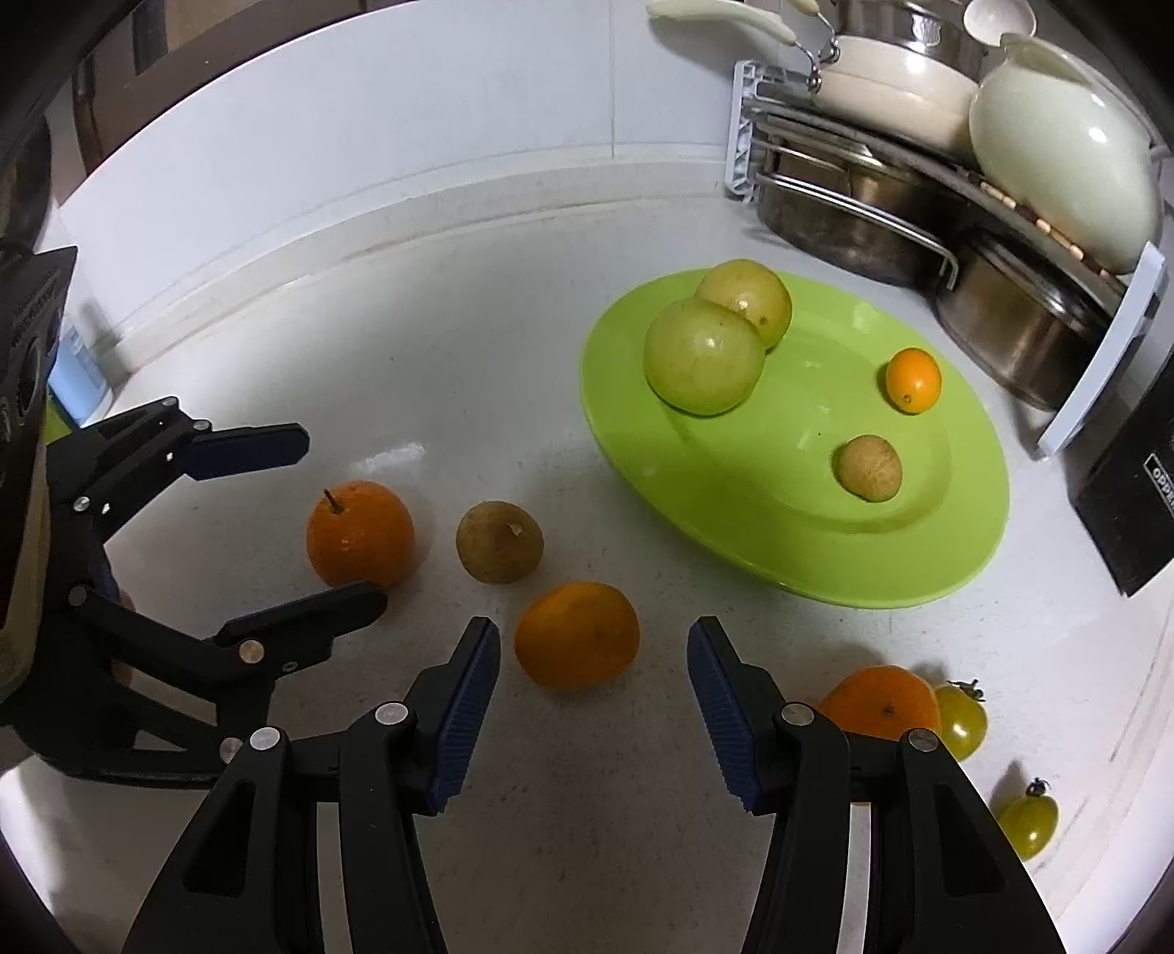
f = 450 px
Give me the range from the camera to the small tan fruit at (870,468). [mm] ~149 millimetres
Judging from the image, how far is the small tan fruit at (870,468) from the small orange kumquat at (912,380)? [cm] ~7.5 centimetres
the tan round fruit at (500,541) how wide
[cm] ~2.9 centimetres
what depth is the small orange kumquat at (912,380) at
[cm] ~17.6 centimetres
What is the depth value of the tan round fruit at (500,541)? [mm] ~137 millimetres
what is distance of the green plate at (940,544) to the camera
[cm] ~13.9 centimetres
